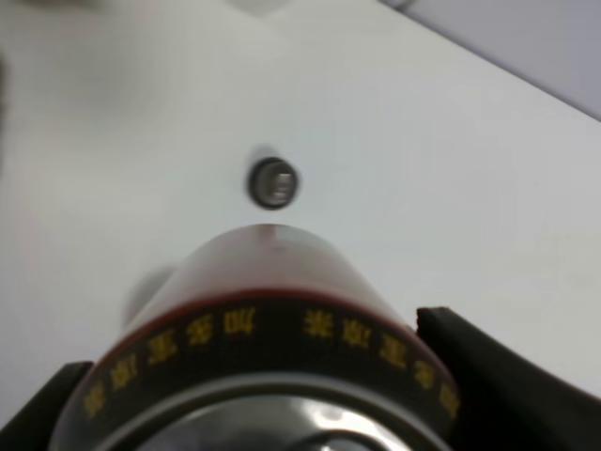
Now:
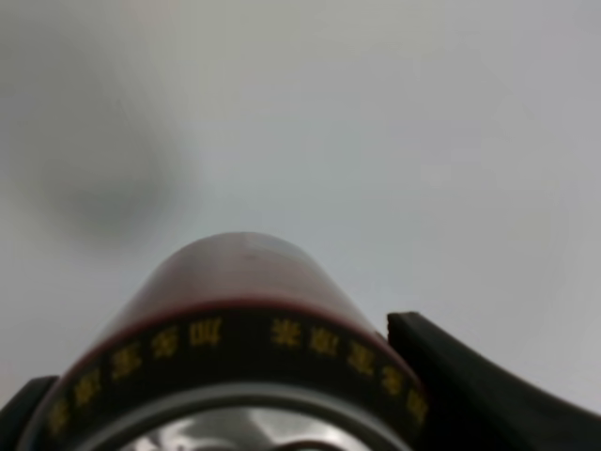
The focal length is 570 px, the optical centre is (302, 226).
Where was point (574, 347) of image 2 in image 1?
out of view
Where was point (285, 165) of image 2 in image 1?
[461, 292]
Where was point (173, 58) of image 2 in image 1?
[417, 205]
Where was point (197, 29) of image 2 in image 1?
[436, 192]
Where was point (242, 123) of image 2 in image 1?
[444, 257]
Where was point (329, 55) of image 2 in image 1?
[505, 233]
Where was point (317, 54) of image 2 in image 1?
[499, 230]
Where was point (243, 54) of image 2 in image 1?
[457, 215]
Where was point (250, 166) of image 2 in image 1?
[441, 286]
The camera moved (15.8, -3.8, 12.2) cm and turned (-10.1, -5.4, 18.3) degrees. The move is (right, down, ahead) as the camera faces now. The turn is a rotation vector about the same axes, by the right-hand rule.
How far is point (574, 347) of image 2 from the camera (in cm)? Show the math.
Match in image 1: out of view, so can't triangulate
Estimated depth ~ 32.2 cm
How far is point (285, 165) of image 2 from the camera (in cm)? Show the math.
Match in image 1: (461, 292)
Lens distortion: small
With the camera's turn undone = (461, 292) rotated by (10.1, 5.4, -18.3) degrees = (518, 129)
Shift in x = 518 - 285 = 233 px
Pixels from centre = 518 - 302 = 216 px
Depth = (focal length * move right - pixels from centre * move ahead) / shift = (570 * 15.8 - 216 * 12.2) / 233 = (9006 - 2635.2) / 233 = 6370.8 / 233 = 27.3 cm
